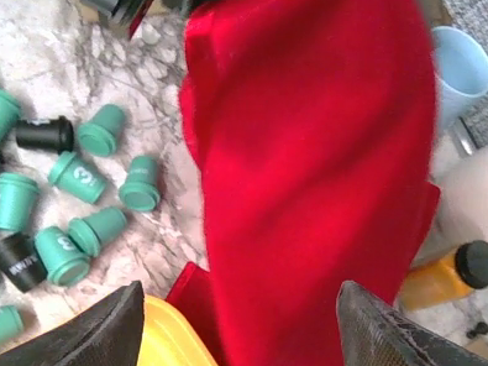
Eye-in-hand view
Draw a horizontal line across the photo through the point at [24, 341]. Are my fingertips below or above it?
above
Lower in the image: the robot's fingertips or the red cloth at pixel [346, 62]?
the robot's fingertips
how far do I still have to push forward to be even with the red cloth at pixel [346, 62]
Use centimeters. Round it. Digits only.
5
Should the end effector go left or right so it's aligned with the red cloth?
right
